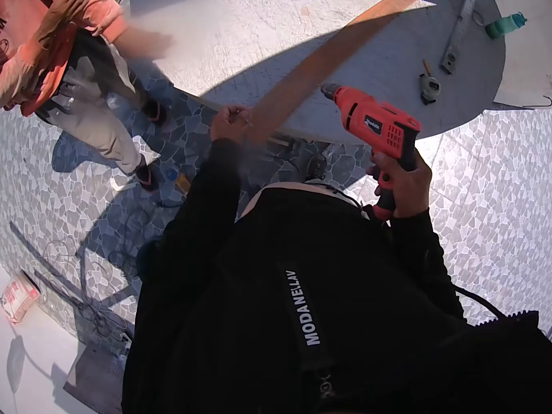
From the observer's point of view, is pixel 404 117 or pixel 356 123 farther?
pixel 356 123

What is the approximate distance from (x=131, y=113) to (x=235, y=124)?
1.153 meters

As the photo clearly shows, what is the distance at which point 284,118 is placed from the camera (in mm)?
599

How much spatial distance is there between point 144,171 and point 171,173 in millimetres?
190

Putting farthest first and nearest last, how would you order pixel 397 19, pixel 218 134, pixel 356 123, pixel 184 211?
1. pixel 397 19
2. pixel 218 134
3. pixel 184 211
4. pixel 356 123

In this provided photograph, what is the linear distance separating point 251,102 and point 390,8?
0.538 m

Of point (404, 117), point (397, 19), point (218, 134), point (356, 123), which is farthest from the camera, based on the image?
point (397, 19)

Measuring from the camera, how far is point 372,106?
1.137 ft

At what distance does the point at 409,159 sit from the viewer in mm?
328

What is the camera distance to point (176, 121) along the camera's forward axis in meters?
1.271

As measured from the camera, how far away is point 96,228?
1.361m

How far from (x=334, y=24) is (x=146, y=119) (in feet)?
3.775

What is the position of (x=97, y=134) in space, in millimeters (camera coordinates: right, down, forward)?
(-734, -286, 778)

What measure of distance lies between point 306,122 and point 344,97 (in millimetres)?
228

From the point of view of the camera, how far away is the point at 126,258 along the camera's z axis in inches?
53.82

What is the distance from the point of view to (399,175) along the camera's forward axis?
0.320 metres

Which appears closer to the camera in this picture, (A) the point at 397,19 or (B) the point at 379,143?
(B) the point at 379,143

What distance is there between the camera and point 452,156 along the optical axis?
1.364 metres

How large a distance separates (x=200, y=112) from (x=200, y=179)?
39.04 inches

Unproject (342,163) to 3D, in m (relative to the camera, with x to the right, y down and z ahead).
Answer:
(0.370, -0.245, 1.341)

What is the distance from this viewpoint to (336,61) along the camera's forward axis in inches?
22.32

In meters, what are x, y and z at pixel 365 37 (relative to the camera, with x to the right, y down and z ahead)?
(0.237, -0.491, 0.558)
